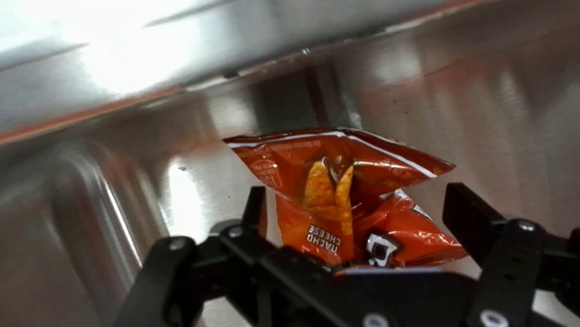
The estimated depth of the packet at pixel (326, 199) from the camera is 20cm.
The estimated depth of pixel (328, 276) from the camera is 9cm.
The estimated depth of pixel (233, 40) from the camera is 12cm.
